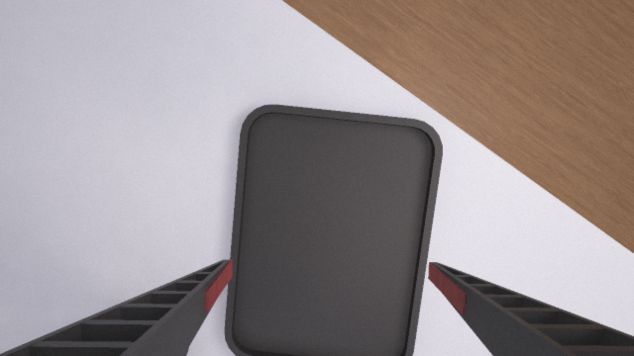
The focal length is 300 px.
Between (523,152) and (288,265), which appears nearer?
(288,265)

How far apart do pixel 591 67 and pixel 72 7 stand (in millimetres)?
1628

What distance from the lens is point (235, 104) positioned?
31.4cm

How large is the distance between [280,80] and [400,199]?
17.6 centimetres

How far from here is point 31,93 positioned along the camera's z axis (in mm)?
317

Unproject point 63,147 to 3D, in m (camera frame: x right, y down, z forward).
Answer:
(-0.271, -0.032, 0.322)

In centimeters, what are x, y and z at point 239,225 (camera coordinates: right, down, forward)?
(-8.1, 5.0, 31.4)

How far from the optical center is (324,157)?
314 millimetres

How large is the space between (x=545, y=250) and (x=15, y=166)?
0.577 metres

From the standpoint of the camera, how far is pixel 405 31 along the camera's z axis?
3.921 ft

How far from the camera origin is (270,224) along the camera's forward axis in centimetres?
32.2

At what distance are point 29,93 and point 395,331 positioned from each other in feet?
1.535

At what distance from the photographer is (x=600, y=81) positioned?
3.932 ft

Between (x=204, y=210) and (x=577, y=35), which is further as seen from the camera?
(x=577, y=35)

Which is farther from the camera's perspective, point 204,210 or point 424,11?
point 424,11

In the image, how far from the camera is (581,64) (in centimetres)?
119.4

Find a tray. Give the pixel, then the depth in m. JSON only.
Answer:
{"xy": [330, 232], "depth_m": 0.322}

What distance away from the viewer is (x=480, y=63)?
47.30 inches
